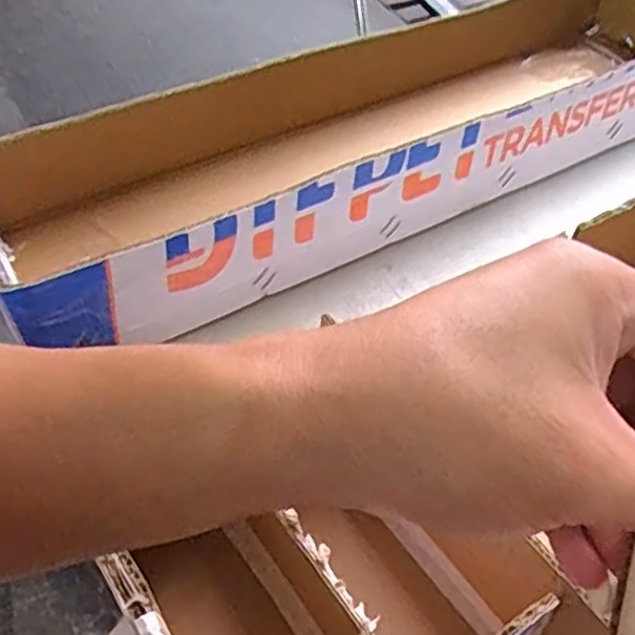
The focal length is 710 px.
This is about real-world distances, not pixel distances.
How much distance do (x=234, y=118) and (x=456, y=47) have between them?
225 mm

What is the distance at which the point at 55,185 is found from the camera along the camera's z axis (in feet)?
1.674

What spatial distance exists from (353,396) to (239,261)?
295 mm

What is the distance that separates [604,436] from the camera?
6.19 inches

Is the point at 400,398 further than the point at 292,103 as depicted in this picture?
No

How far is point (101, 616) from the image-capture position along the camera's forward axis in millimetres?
1101

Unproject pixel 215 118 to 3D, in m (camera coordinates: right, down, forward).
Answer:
(-0.076, -0.150, 0.544)

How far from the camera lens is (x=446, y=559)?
34.6cm

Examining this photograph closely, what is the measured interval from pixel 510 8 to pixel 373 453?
599 mm

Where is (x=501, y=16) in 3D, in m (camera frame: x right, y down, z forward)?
(0.167, -0.272, 0.640)

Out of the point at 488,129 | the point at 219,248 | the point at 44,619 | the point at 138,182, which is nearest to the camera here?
the point at 219,248

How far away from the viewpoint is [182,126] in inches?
21.00

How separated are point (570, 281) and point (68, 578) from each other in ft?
3.738

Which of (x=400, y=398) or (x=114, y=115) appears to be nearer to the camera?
(x=400, y=398)

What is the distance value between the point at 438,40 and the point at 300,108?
0.469 ft

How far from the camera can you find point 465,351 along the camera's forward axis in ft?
0.526

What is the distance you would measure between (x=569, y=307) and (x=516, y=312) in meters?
0.014

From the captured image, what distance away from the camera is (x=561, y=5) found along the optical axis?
0.678 meters

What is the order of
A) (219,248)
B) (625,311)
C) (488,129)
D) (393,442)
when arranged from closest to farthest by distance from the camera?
(393,442)
(625,311)
(219,248)
(488,129)

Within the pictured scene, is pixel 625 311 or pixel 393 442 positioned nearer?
pixel 393 442

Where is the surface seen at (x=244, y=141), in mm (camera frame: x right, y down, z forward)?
(-58, -140, 569)

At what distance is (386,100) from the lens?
2.082ft

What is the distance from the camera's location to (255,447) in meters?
0.165
